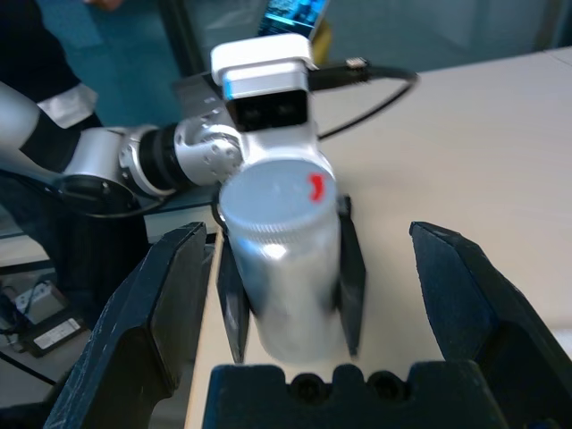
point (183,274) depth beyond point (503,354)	1.0 inches.
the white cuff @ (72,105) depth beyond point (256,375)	25.8 inches.
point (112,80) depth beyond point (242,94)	32.5 inches.
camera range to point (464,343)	3.4 inches.
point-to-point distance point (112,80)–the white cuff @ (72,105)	13.3 inches.
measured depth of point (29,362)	43.8 inches.
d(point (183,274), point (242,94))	4.5 inches.
